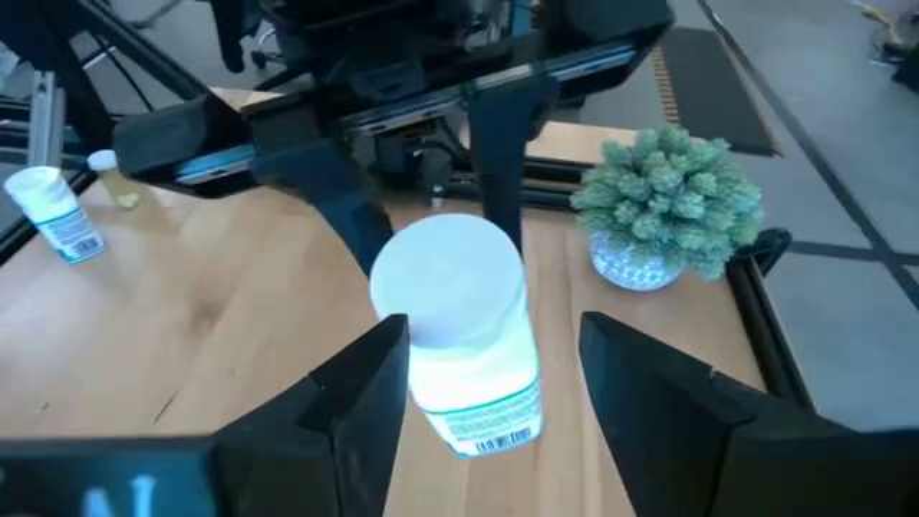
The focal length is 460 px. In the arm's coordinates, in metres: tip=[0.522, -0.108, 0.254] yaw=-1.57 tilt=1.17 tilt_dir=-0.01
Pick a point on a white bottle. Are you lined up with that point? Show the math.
White bottle: pixel (448, 277)
Going straight down, the gripper lands at: (498, 358)
Error right in the picture ≈ -0.013 m
Error up in the picture ≈ 0.015 m
Picture right, in the arm's axes = (cos(yaw), sin(yaw)) = (cos(-1.57), sin(-1.57)) = (0.001, -1.000)
Picture up, in the arm's axes = (-sin(yaw), cos(yaw)) = (1.000, 0.001)
Move = error right * picture right + error up * picture up = -0.013 * (0.001, -1.000) + 0.015 * (1.000, 0.001) = (0.015, 0.013) m
Target = tip + move = (0.522, -0.108) + (0.015, 0.013) = (0.537, -0.095) m
Length of the move = sqrt(0.015^2 + 0.013^2) = 0.01985 m
Lined up (within 0.02 m)? 0.01985 < 0.02, so yes
